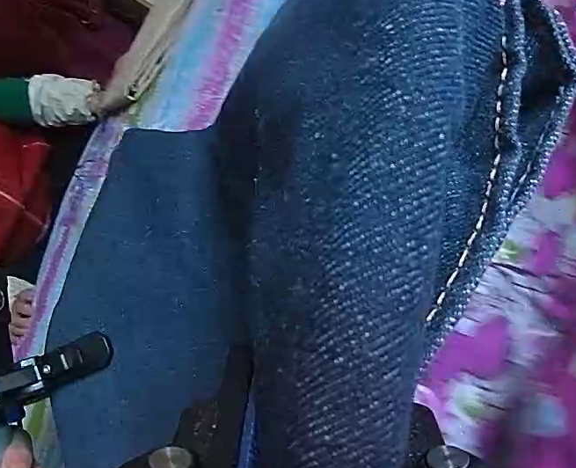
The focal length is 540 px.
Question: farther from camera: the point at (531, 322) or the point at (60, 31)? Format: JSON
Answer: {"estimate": "point at (60, 31)"}

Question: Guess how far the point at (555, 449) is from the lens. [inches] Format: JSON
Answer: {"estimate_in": 6.2}

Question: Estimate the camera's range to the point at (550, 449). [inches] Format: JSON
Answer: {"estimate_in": 6.3}

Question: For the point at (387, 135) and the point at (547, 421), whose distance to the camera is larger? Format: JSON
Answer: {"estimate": "point at (547, 421)"}

